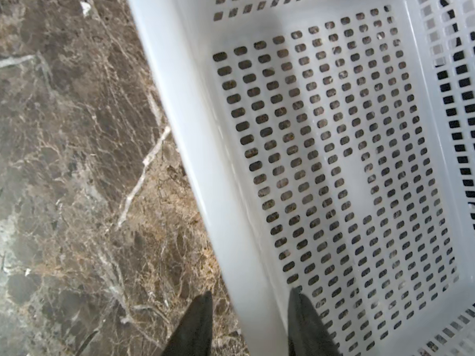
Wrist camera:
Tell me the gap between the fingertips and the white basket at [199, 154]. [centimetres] The gap is 5.4 centimetres.
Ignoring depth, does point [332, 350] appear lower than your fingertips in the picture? Yes.
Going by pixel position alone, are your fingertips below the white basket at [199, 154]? Yes.
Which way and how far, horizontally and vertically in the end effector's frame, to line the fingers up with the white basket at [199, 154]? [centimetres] You'd move 1.5 centimetres left and 5.1 centimetres up.
